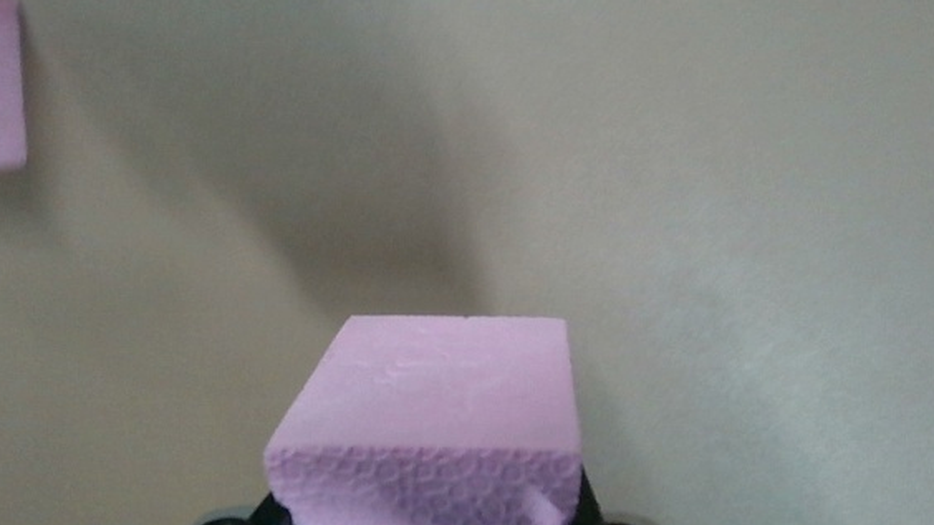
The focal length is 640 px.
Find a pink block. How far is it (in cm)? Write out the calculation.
Location: (423, 456)
Edge pixels: (270, 481), (578, 481)
Span in pixels = 578 − 270 = 308 px
Real span ≈ 5.8 cm
Depth = focal length × real span ÷ span in pixels = 640 × 5.8 ÷ 308 = 12.1 cm
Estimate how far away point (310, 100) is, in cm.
24.6
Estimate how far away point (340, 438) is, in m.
0.12
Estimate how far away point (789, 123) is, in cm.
23.6
